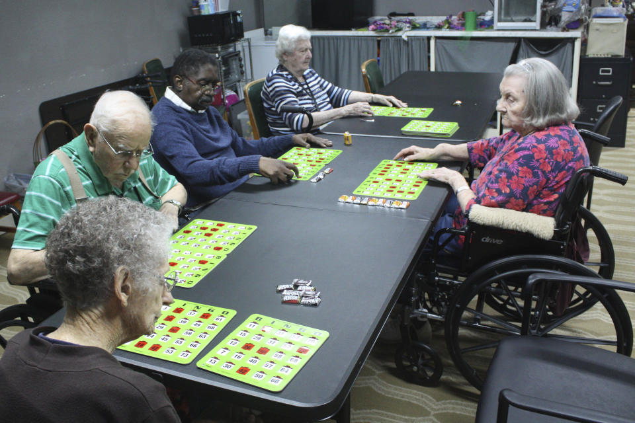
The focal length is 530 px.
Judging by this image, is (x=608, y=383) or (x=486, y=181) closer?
(x=608, y=383)

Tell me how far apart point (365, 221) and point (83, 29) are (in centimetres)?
374

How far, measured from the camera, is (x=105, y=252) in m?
1.01

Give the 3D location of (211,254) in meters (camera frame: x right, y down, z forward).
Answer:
(-0.35, 0.14, 1.75)

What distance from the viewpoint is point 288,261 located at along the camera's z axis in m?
1.68

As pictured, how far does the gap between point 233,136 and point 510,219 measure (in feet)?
5.01

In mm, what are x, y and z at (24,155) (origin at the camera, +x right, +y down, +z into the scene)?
(-2285, -436, 4172)

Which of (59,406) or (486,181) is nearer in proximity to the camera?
(59,406)

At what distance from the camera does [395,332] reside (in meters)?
2.41

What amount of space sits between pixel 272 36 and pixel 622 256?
4.86 metres

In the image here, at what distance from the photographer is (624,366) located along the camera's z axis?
154 centimetres

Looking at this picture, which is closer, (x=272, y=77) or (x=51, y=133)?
(x=272, y=77)

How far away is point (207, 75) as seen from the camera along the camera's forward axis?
2.44m

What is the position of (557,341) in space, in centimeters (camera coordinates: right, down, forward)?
(74, 40, 166)

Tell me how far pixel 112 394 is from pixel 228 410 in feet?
4.15

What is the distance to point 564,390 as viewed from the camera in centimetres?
147

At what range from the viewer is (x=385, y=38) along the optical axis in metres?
5.96

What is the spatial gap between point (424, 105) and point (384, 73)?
284cm

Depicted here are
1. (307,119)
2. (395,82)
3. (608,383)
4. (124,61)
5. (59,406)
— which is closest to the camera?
(59,406)

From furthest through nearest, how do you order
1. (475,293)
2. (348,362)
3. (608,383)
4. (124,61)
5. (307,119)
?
(124,61)
(307,119)
(475,293)
(608,383)
(348,362)

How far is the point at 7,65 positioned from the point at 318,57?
3448 millimetres

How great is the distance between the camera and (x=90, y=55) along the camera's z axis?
15.2 ft

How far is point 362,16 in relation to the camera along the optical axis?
21.0 feet
